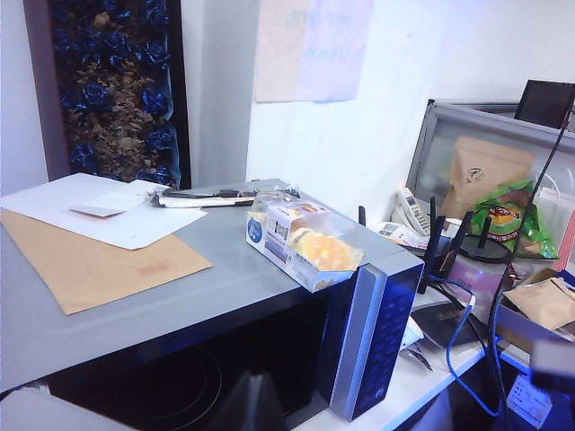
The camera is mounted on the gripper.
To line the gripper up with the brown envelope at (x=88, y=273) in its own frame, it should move 189 millimeters left and 156 millimeters down.
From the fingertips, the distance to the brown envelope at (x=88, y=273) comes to 348 millimeters.
